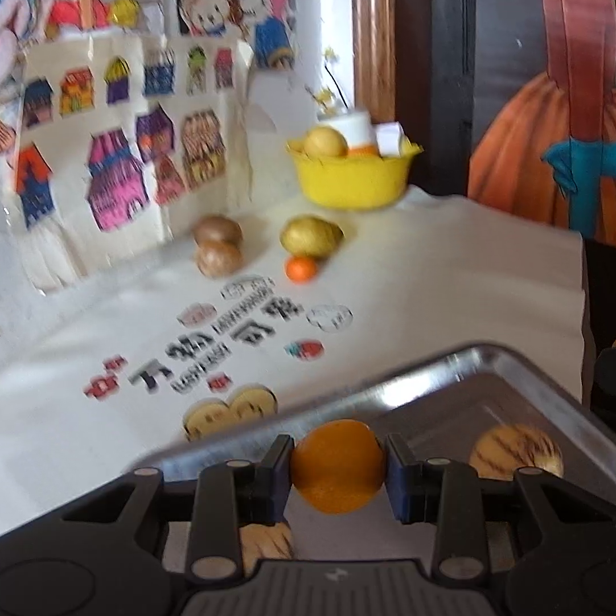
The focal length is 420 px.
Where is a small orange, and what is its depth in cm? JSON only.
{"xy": [338, 463], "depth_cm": 13.1}
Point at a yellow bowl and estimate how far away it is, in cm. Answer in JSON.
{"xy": [350, 183], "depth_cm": 58.3}
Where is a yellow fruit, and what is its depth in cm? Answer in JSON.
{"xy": [322, 142], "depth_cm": 54.0}
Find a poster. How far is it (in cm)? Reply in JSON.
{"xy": [610, 54], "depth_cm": 56.3}
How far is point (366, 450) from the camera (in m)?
0.134
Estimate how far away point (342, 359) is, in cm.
35.0
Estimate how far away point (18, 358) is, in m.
0.343
